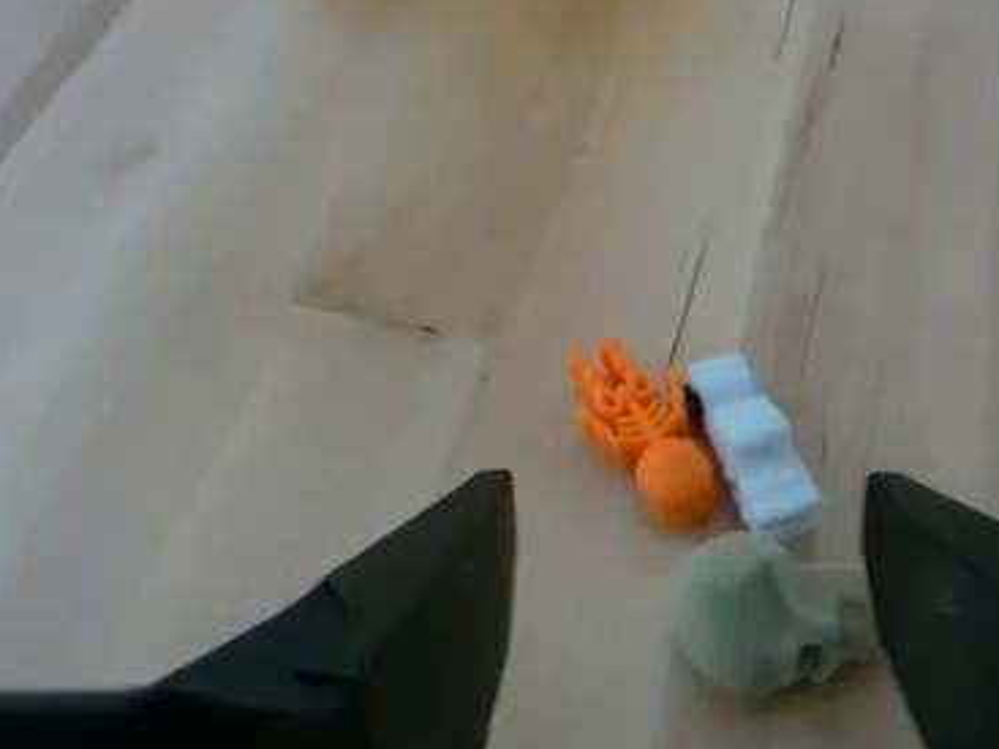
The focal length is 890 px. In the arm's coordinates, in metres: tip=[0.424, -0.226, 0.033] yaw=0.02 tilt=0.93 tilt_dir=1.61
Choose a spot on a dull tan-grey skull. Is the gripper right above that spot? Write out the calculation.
Dull tan-grey skull: pixel (763, 616)
Going straight down, the gripper lands at: (686, 574)
Gap right in the image ≈ 0.011 m
Gap up in the image ≈ -0.006 m
Image right, in the arm's axes = (cos(yaw), sin(yaw)) = (cos(0.02), sin(0.02)) = (1.000, 0.020)
Image up, in the arm's axes = (-sin(yaw), cos(yaw)) = (-0.020, 1.000)
Move = gap right × image right + gap up × image up = 0.011 × (1.000, 0.020) + (-0.006) × (-0.020, 1.000) = (0.011, -0.006) m
Target = tip + move = (0.424, -0.226) + (0.011, -0.006) = (0.435, -0.232) m
Distance to move = √(0.011² + (-0.006)²) = 0.013 m
Lined up (within 0.02 m)? 0.013 < 0.02, so yes
